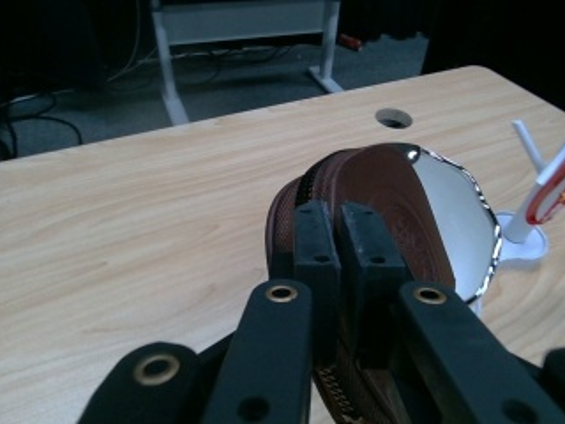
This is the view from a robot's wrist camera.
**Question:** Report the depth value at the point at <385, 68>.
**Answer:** 220.7 cm

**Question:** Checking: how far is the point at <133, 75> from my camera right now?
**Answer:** 193.3 cm

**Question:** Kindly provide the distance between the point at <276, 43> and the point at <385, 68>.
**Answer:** 65.2 cm

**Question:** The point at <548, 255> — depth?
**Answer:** 34.9 cm

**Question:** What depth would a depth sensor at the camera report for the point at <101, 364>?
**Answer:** 26.4 cm

